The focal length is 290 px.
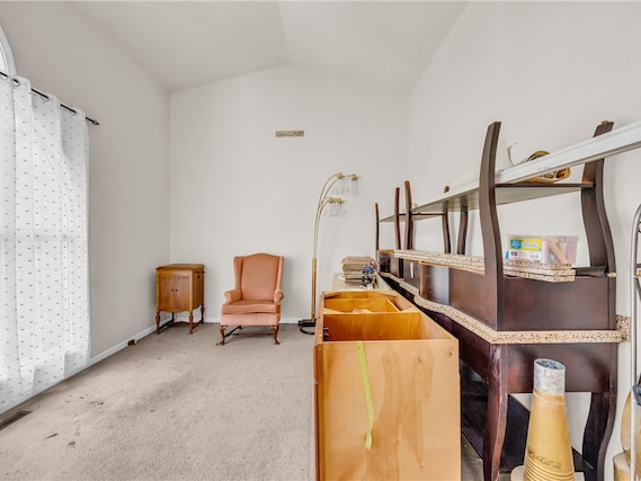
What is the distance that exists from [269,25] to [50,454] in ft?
12.6

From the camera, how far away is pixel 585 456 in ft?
3.45

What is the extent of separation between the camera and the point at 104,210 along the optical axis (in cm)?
282

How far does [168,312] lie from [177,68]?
3.03 m

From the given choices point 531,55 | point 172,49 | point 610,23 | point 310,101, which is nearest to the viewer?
point 610,23

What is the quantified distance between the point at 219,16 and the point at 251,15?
32 cm

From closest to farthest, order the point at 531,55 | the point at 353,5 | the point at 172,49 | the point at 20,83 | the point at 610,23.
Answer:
the point at 610,23 → the point at 531,55 → the point at 20,83 → the point at 353,5 → the point at 172,49

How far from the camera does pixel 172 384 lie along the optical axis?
7.32 feet

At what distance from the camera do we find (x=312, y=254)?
12.6ft

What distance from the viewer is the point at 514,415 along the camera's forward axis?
4.76 feet

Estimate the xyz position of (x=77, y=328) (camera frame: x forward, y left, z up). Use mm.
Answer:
(2375, 1988, -719)

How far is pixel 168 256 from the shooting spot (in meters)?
3.92

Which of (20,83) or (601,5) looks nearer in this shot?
(601,5)

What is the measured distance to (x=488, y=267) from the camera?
0.94 metres

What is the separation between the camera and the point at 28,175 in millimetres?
2033

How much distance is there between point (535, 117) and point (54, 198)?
3.29m

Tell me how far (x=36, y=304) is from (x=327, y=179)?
3039mm

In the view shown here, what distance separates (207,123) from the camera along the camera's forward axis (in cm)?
391

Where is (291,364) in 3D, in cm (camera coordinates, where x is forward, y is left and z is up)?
(257, 26, -111)

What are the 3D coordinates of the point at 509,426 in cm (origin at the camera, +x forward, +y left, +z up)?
(136, -91, -90)

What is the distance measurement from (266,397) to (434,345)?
5.19ft

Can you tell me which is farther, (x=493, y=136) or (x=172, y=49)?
(x=172, y=49)

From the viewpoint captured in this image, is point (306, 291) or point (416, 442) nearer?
point (416, 442)
